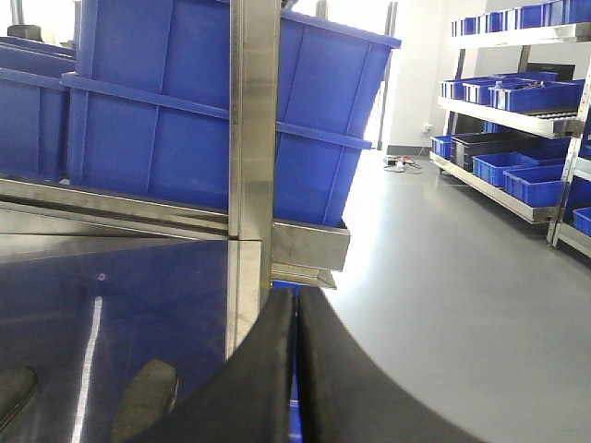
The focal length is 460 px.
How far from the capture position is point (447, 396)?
1.508 metres

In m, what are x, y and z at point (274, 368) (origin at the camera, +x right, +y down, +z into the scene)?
(-0.004, 0.028, 0.079)

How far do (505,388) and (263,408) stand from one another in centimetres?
175.2

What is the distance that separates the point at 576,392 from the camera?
1559mm

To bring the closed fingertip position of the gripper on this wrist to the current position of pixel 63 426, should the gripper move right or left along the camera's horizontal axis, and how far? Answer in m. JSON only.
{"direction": "left", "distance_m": 0.166}

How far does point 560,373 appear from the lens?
1651 mm

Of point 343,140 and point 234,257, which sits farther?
point 343,140

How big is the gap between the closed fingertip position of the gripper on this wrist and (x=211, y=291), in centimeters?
42.1

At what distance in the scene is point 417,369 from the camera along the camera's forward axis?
163.3 cm

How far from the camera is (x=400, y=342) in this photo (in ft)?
5.847

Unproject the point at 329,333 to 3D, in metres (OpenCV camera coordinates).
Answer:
(0.006, 0.025, 0.092)

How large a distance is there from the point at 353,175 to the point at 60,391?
0.515m

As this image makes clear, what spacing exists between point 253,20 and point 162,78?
0.601 feet

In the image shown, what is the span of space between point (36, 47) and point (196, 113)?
0.665 metres

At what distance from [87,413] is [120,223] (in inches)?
14.58

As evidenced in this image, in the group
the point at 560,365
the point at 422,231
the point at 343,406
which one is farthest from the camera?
the point at 422,231

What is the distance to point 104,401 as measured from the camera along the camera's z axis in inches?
13.83

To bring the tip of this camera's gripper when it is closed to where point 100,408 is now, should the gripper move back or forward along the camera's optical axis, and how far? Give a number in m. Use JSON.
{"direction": "forward", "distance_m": 0.225}

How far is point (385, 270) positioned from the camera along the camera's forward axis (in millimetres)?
2380

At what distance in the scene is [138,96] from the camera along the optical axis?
26.47 inches

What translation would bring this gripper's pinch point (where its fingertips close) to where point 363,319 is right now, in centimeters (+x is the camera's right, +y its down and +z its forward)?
(27.1, 44.3, 181.2)

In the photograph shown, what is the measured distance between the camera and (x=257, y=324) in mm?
97

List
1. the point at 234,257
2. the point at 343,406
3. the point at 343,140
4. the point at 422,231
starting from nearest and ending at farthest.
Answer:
the point at 343,406 → the point at 234,257 → the point at 343,140 → the point at 422,231

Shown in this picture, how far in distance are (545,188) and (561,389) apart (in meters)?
1.631

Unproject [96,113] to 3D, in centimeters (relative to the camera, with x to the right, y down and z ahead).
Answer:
(-30.3, -14.2, 69.1)

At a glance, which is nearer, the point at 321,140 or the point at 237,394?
the point at 237,394

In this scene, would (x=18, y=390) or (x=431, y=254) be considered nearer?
(x=18, y=390)
